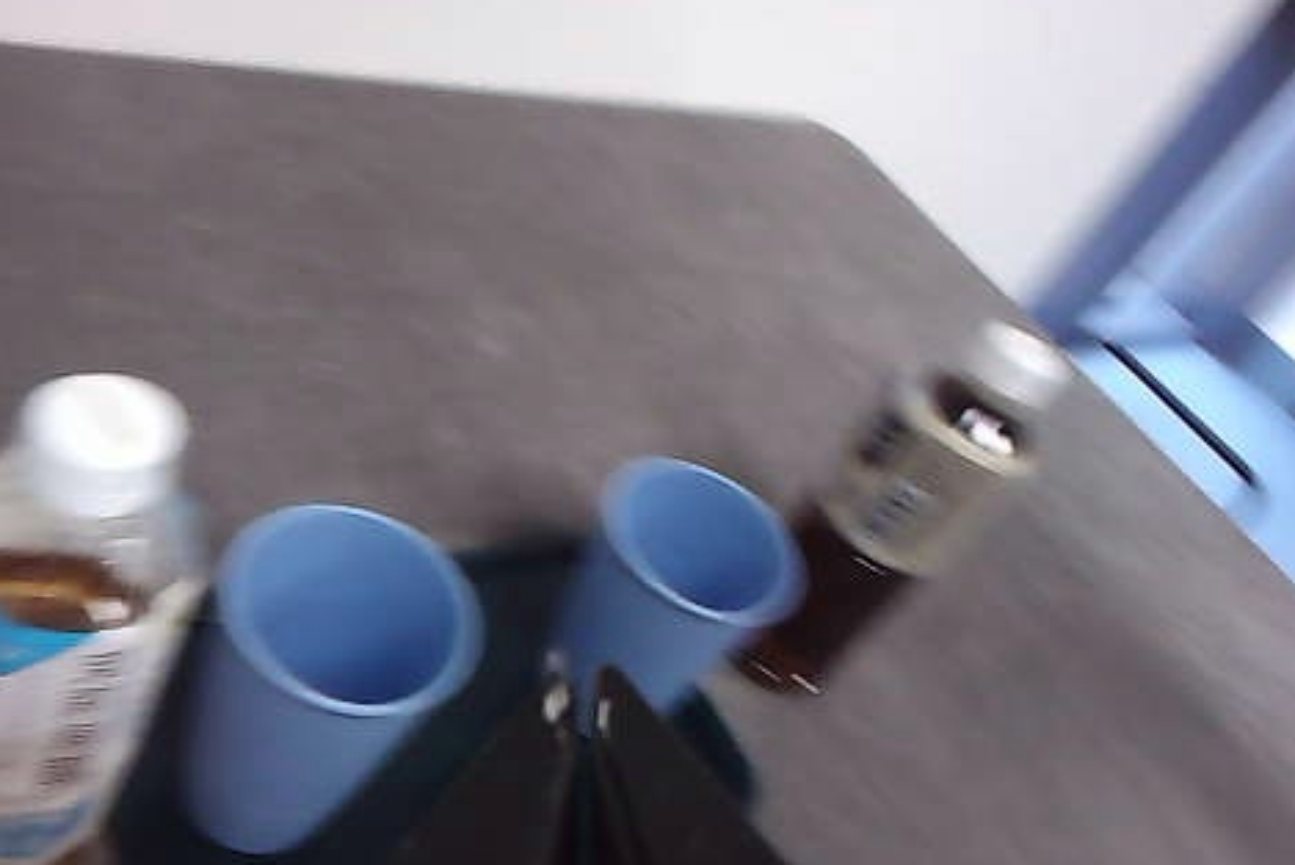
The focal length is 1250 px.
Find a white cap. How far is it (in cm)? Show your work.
Position in the image: (100, 435)
Edges: (103, 374), (103, 515)
Size in pixels = 515 - 374 = 141 px
True size ≈ 3.3 cm
Depth = focal length · true size / size in pixels = 1250 · 3.3 / 141 = 29.3 cm
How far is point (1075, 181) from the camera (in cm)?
163.7
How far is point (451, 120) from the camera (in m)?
0.918
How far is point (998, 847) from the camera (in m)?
0.614
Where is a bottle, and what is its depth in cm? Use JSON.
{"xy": [56, 556], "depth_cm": 28.7}
